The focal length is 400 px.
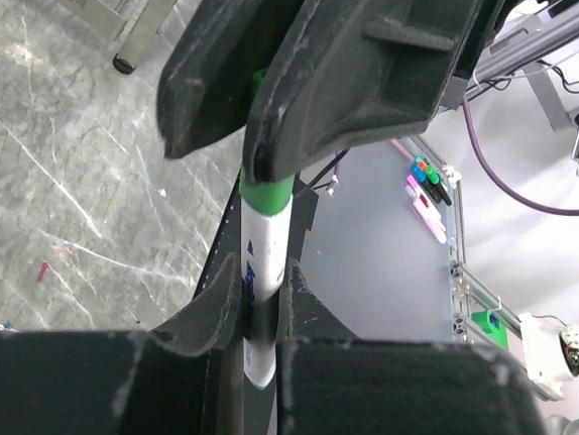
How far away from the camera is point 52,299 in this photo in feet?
1.008

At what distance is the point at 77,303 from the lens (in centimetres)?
31.8

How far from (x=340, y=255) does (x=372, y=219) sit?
0.408 ft

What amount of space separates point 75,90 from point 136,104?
0.062 m

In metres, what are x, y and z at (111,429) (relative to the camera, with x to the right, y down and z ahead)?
(-0.014, 0.016, 0.030)

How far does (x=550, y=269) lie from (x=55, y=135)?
135.5cm

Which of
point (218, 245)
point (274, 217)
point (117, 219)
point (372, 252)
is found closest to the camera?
point (274, 217)

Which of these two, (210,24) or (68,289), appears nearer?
(210,24)

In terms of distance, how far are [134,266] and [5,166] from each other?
13.3 centimetres

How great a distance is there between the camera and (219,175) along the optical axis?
47.0cm

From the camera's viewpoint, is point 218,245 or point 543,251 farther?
point 543,251

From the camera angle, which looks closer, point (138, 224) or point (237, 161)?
point (138, 224)

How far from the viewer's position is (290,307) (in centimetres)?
9.5

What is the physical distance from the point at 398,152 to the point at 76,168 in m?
0.636

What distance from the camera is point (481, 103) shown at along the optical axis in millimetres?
897

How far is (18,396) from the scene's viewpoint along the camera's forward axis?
0.031 meters

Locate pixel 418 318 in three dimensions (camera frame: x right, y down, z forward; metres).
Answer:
(0.214, 0.168, 0.660)

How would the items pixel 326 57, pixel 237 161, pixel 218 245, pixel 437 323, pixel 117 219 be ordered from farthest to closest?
pixel 437 323
pixel 237 161
pixel 218 245
pixel 117 219
pixel 326 57

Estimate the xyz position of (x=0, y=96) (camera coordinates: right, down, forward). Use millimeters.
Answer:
(-247, -104, 331)

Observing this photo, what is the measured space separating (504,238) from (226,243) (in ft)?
3.328

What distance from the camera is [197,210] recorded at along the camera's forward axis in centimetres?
43.1

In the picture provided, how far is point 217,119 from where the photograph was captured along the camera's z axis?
0.070 meters

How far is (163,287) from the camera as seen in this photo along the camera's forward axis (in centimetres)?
37.5
